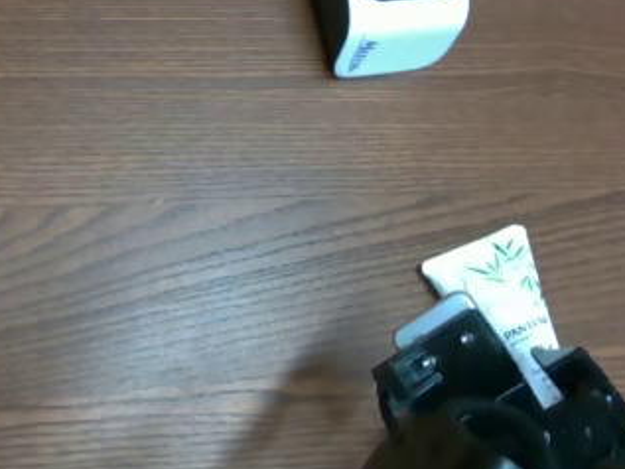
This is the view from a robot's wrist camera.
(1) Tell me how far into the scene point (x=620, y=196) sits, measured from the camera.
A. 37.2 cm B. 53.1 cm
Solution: B
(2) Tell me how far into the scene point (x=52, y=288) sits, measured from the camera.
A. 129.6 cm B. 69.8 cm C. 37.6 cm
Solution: C
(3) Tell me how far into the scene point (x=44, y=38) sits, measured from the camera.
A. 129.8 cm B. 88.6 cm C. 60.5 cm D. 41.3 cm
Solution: D
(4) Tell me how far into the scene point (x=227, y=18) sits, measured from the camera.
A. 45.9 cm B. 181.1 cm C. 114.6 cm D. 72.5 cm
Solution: A
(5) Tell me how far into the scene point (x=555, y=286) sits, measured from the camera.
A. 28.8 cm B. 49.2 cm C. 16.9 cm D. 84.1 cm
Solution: B
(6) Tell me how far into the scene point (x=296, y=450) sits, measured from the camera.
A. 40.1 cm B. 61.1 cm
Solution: A
